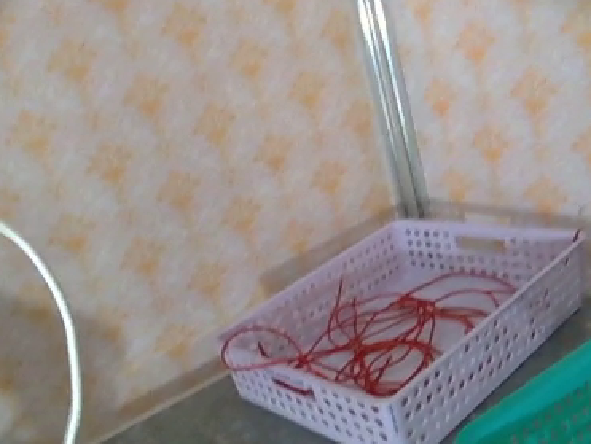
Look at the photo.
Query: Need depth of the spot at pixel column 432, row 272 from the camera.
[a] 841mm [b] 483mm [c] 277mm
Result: a
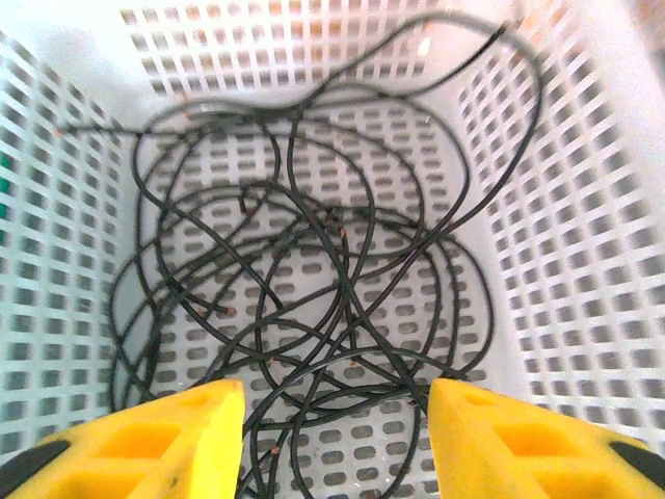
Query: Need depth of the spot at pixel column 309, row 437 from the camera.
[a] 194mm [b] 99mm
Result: a
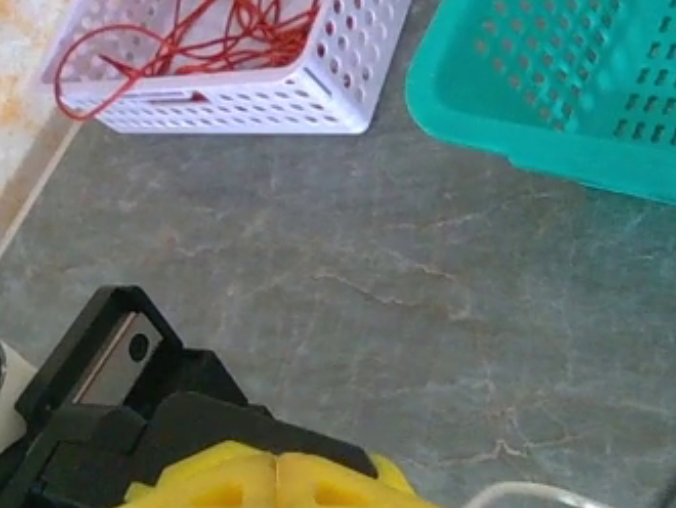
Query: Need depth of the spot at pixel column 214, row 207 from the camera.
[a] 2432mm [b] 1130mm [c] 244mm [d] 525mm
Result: d
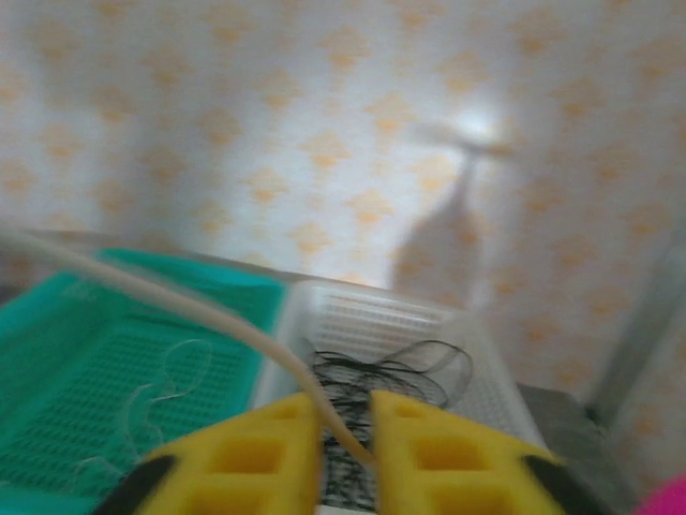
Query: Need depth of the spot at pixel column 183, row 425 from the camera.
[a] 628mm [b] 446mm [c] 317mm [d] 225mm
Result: b
